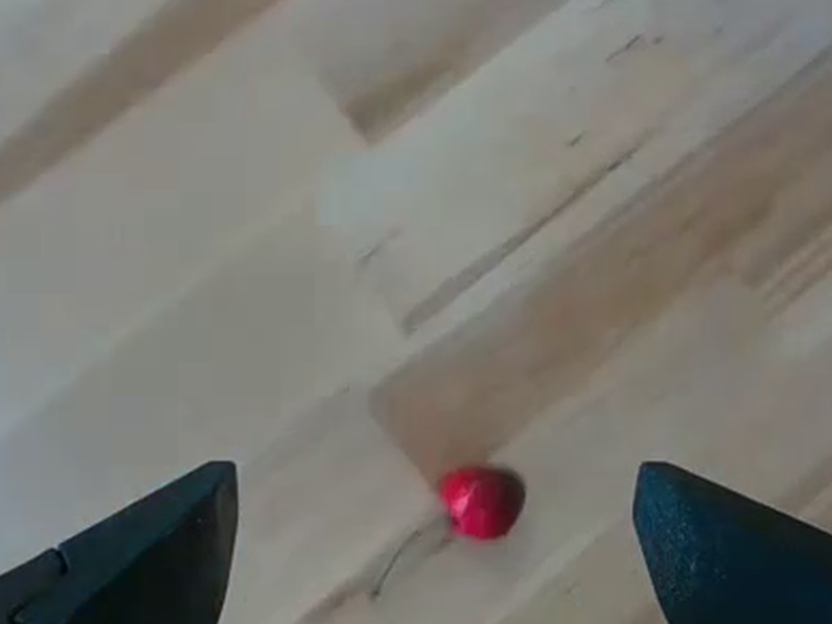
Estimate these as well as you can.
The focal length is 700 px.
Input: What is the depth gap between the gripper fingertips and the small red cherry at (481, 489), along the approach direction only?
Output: The small red cherry at (481, 489) is 8.4 centimeters ahead.
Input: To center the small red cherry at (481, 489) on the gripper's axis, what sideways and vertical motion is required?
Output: The sideways and vertical offset from the gripper's axis to the small red cherry at (481, 489) is 1.6 centimeters right and 4.5 centimeters down.
